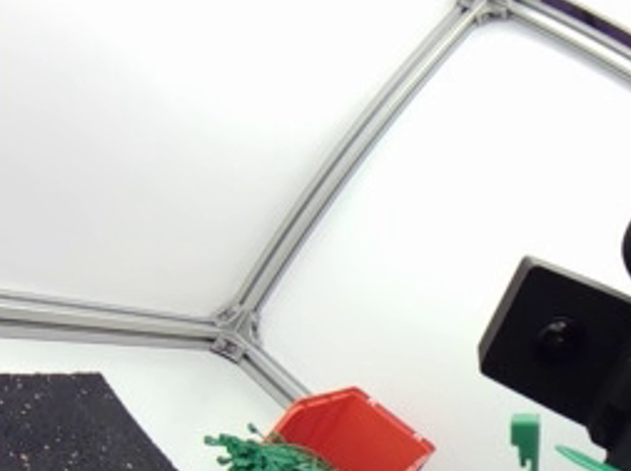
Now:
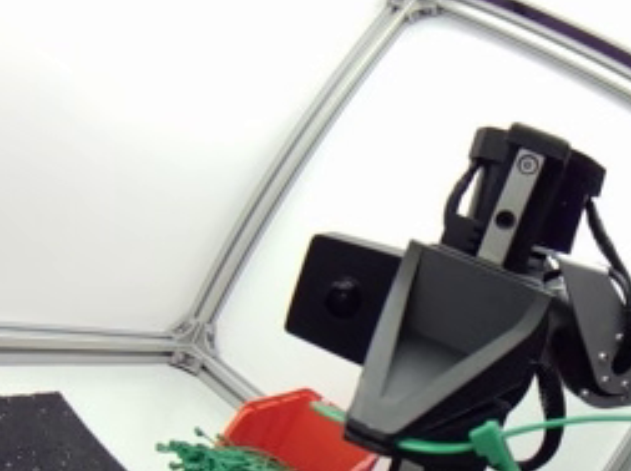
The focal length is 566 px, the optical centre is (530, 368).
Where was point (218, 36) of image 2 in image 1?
[288, 21]
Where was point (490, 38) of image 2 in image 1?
[558, 47]
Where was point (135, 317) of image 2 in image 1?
[178, 300]
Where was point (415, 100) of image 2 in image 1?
[480, 104]
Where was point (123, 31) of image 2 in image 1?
[193, 7]
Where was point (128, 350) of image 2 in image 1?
[169, 333]
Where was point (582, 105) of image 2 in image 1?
out of view
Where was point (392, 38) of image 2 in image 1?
[461, 38]
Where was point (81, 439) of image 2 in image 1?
[122, 425]
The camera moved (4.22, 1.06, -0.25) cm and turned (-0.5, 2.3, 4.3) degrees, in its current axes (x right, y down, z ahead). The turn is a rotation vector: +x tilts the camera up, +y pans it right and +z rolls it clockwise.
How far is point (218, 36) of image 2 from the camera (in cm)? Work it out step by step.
Same point in image 1: (288, 21)
Lens distortion: too large to triangulate
Depth ~ 55.7 cm
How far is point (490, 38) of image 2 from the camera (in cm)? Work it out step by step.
Same point in image 1: (558, 47)
Lens distortion: too large to triangulate
Depth ~ 83.4 cm
